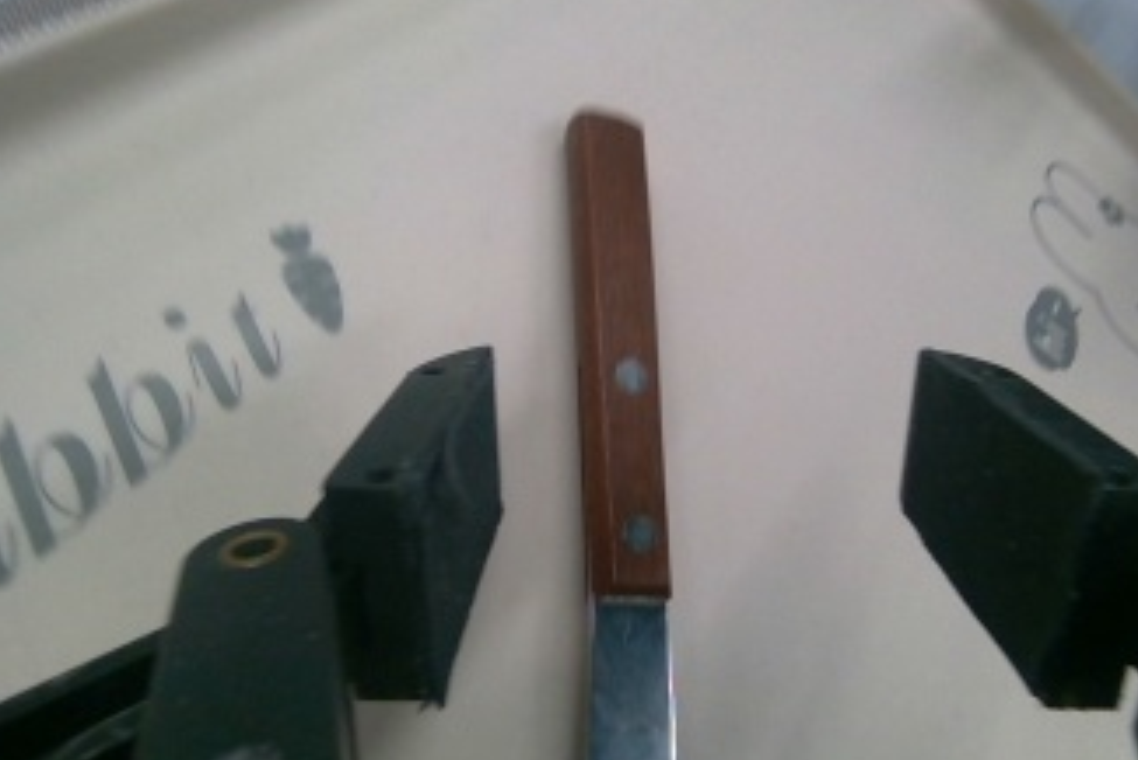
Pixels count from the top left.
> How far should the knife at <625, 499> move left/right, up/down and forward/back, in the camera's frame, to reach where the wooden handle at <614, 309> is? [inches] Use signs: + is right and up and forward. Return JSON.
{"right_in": -0.1, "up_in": 1.3, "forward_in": 0.5}
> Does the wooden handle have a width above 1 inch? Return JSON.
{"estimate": false}
